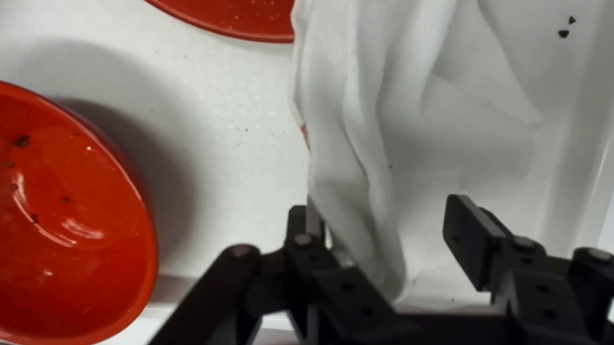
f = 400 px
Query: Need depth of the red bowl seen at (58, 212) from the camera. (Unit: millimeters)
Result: The red bowl seen at (58, 212) sits about 276mm away.
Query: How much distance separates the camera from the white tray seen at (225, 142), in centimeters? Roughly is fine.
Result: Depth: 25cm.
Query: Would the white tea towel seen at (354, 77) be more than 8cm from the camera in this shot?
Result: Yes.
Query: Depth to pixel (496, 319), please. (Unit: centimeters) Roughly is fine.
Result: I'd say 10cm.
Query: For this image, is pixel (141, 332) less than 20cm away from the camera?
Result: No.
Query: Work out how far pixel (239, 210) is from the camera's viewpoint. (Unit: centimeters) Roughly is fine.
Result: Its depth is about 26cm.
